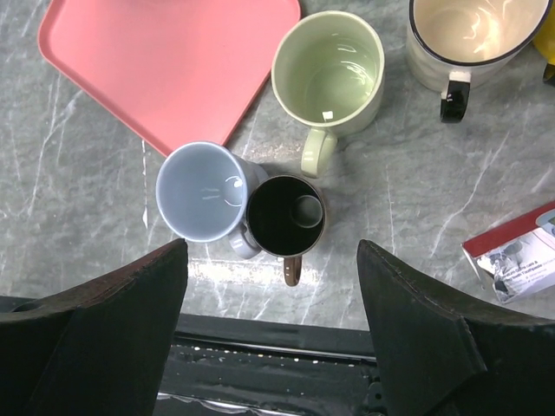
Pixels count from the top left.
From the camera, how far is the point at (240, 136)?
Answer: The depth is 14.8 in.
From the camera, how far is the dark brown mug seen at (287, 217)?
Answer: The depth is 13.8 in.
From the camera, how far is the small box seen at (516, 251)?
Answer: The depth is 10.5 in.
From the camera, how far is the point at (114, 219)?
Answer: The depth is 17.0 in.
